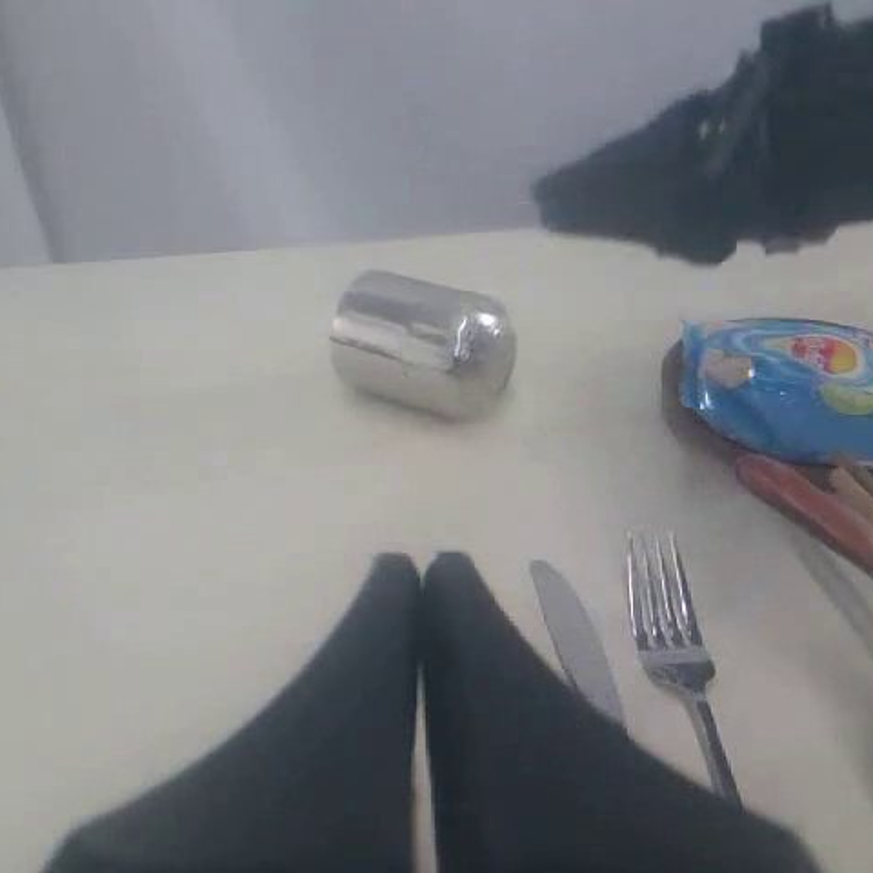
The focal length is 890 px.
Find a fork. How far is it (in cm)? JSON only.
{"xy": [668, 635], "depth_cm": 34.7}
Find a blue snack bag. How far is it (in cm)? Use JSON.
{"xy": [801, 391], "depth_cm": 38.7}
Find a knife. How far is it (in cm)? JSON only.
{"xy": [573, 635], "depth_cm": 35.2}
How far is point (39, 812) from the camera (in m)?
0.300
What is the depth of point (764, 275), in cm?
62.3
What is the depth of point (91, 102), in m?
0.740
